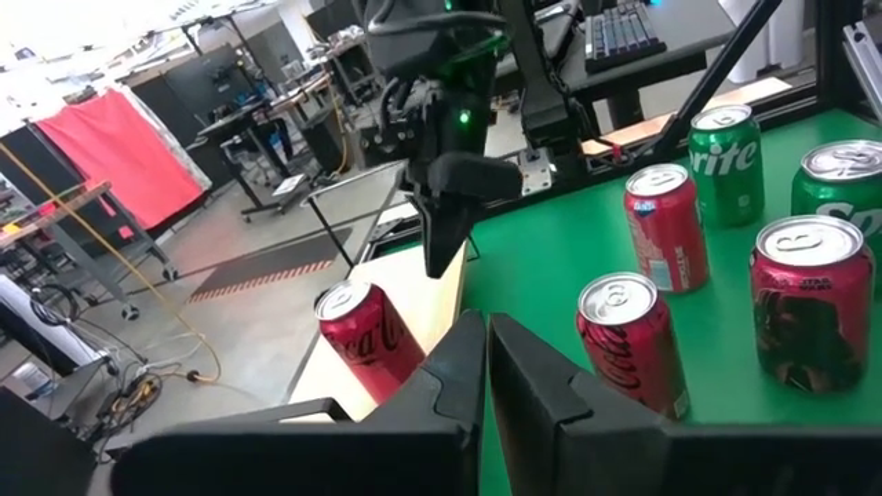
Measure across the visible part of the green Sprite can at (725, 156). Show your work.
Actual span ~ 13.1 cm
Opposite edges: (721, 107), (731, 226)
Apparent span = sqrt((731 - 721)**2 + (226 - 107)**2) = 119 px
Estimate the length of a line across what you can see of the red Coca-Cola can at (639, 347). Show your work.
Actual span ~ 6.0 cm
Opposite edges: (590, 359), (675, 340)
Apparent span = sqrt((675 - 590)**2 + (359 - 340)**2) = 87 px
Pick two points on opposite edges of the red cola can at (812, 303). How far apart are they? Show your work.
Actual span ~ 12.7 cm
Opposite edges: (812, 215), (812, 390)
Apparent span = 390 - 215 = 175 px
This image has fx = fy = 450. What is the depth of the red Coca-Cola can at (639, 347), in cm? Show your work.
Depth = focal length * actual span / apparent span = 450 * 6.0 / 87 = 31.0 cm
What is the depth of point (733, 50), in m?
0.587
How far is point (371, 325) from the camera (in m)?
0.373
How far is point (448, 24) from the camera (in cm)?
28.8
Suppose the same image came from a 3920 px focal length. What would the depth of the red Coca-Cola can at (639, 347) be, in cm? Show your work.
Depth = focal length * actual span / apparent span = 3920 * 6.0 / 87 = 270.3 cm
